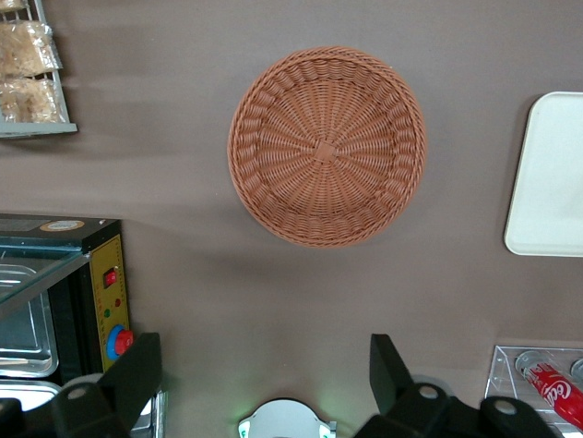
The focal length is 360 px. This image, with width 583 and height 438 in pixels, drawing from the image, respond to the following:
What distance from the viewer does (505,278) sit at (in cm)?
63.1

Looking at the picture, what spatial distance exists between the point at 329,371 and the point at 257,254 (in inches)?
10.88

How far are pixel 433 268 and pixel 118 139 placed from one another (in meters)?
0.58

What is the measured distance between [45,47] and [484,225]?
2.422ft

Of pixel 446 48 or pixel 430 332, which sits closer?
pixel 446 48

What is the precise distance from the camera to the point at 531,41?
0.53 m

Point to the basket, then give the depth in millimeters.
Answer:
[327, 146], 573 millimeters

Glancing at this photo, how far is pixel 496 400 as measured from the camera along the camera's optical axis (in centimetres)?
9.8

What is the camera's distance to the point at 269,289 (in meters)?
0.65

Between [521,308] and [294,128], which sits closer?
[294,128]

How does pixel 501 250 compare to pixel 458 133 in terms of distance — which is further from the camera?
pixel 501 250

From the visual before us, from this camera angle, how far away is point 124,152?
1.960 feet

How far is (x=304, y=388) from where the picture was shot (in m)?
0.71

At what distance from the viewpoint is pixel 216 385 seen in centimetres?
71.2

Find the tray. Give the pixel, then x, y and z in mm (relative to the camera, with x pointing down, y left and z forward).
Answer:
[555, 174], at (-73, -433, 579)

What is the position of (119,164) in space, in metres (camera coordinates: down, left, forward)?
(-0.091, 0.289, 0.603)

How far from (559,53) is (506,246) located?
0.31 meters

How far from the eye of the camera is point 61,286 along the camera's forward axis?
50.8cm

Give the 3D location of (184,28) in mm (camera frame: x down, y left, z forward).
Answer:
(-289, 163, 545)
